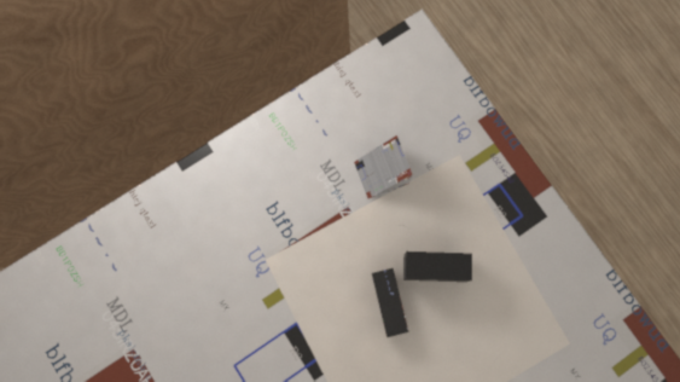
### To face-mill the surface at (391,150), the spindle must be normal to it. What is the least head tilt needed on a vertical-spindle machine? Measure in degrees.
48

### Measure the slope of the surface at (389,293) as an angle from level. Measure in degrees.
0

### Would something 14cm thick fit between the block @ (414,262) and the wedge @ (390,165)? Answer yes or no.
no

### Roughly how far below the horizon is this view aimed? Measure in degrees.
80

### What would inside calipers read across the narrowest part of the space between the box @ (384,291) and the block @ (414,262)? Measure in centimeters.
1

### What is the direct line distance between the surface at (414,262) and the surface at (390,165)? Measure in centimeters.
12

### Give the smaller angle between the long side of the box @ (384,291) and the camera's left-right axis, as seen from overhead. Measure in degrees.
77

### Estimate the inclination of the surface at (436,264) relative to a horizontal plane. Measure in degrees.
0

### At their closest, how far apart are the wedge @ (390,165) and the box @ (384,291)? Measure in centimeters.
9

